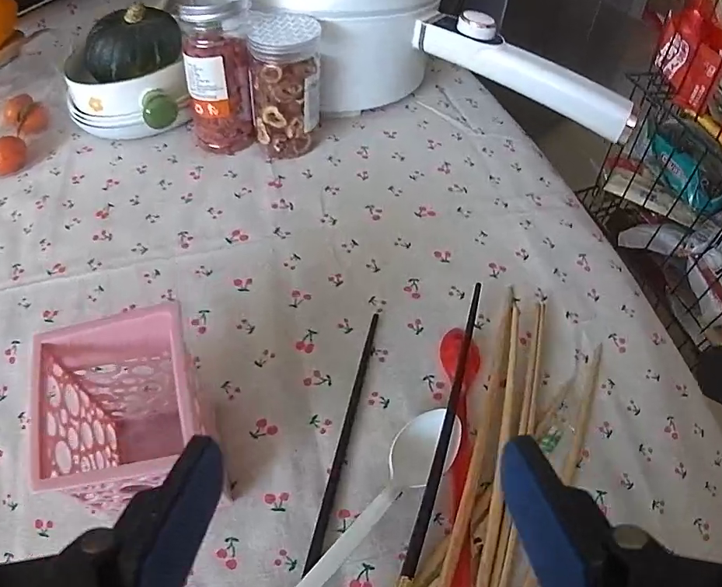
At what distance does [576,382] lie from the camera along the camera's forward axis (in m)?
0.30

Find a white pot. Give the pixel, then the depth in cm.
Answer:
[335, 12], 34.5 cm

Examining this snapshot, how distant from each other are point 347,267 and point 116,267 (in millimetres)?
177

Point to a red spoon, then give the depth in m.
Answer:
(452, 345), 0.312 m

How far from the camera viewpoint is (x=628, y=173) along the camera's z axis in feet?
1.69

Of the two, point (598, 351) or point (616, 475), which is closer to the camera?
point (616, 475)

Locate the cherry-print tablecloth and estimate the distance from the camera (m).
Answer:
[304, 237], 0.360 m

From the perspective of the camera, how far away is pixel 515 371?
0.29 m

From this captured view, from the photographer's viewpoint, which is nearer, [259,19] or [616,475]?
[616,475]

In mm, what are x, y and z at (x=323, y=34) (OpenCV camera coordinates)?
(-31, -217, 358)

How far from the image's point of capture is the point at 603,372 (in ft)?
1.01

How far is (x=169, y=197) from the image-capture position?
1.228 feet

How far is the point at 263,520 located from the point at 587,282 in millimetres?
295

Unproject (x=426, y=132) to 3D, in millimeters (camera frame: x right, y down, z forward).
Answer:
(64, -159, 451)

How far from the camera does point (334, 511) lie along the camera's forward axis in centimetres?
24.5

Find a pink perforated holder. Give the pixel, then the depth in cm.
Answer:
[109,408], 24.5 cm

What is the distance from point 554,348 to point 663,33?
1.189 ft

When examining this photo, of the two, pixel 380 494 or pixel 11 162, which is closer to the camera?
pixel 380 494

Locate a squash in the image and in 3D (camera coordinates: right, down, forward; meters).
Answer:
(132,43), at (-0.210, -0.234, 0.363)

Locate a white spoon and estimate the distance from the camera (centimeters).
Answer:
[424,447], 26.8 centimeters

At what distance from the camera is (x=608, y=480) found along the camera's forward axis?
258mm

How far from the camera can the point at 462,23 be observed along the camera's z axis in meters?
0.37

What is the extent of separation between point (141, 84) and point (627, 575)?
0.45 meters
